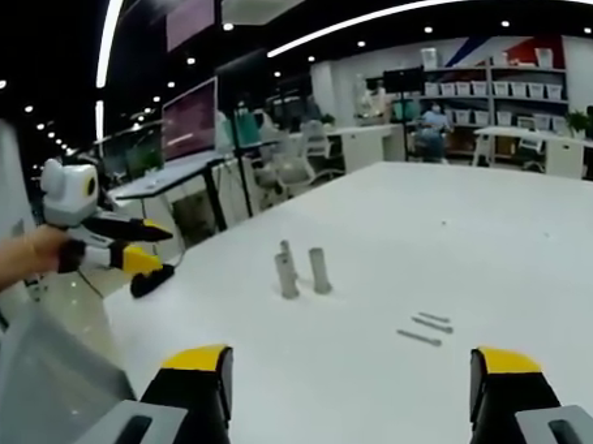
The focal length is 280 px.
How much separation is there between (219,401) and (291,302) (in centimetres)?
27.6

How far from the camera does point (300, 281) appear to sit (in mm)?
427

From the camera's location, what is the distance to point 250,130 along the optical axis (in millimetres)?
2016

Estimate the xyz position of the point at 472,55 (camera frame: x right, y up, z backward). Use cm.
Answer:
(324.5, 335.2, -384.6)

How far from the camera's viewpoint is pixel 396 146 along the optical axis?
388.1cm

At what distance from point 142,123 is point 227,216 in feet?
13.425

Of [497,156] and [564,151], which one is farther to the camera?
[497,156]

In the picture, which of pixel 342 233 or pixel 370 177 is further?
pixel 370 177

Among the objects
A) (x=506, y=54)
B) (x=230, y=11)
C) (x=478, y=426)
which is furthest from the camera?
(x=506, y=54)

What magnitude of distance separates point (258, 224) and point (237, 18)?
3.258 m

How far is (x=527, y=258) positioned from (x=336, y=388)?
362 millimetres

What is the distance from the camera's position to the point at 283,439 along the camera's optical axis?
18.7 centimetres

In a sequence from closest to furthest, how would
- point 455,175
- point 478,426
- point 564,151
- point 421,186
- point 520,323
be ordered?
point 478,426 → point 520,323 → point 421,186 → point 455,175 → point 564,151

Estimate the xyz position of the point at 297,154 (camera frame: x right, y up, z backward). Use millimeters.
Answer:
(2, 689, -2761)

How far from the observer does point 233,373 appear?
0.894 feet

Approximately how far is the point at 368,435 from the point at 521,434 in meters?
0.163

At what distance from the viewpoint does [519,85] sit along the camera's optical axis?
3.192m

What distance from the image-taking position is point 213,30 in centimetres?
55.5

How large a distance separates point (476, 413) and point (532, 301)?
267 mm

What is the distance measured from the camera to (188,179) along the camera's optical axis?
2.280 feet

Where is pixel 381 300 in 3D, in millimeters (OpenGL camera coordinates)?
(110, -104, -343)

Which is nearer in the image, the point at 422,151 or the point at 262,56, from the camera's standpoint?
the point at 262,56

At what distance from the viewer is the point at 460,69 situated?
400.3cm
